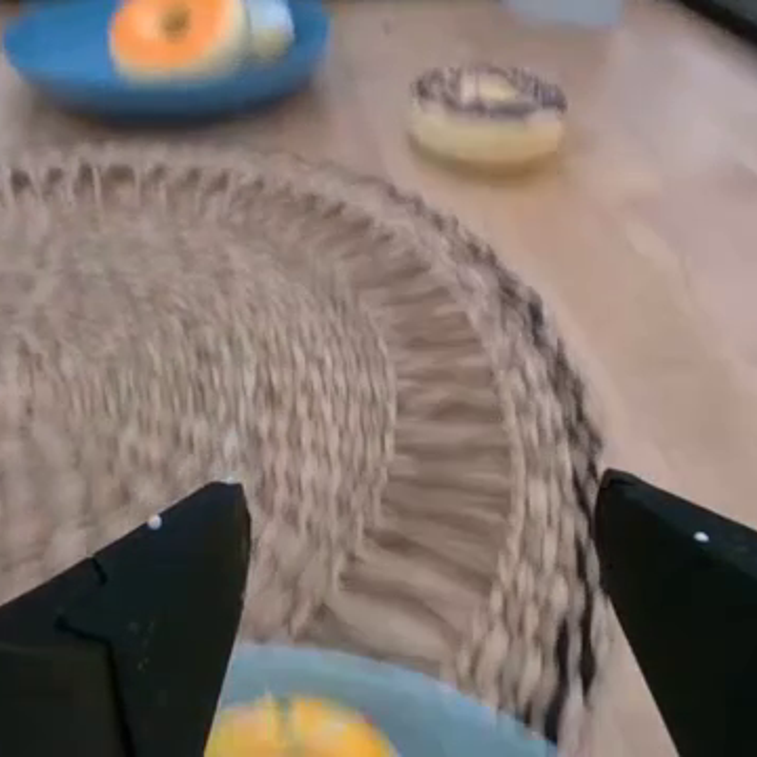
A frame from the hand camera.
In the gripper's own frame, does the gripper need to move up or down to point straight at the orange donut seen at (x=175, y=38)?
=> Go up.
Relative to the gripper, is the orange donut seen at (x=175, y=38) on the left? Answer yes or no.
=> yes
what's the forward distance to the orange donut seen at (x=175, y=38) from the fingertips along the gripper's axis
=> Estimated 31.9 cm.
